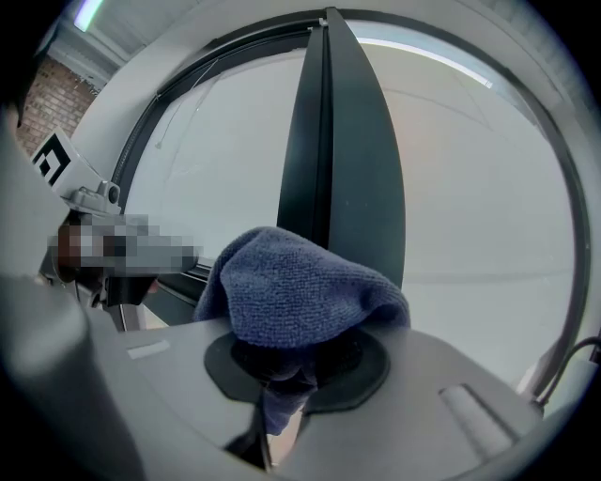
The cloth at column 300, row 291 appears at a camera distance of 0.06 m.
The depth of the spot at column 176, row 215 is 0.28 m.
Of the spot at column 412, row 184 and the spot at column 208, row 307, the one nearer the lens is the spot at column 208, row 307.
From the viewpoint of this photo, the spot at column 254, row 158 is 0.24 m away.
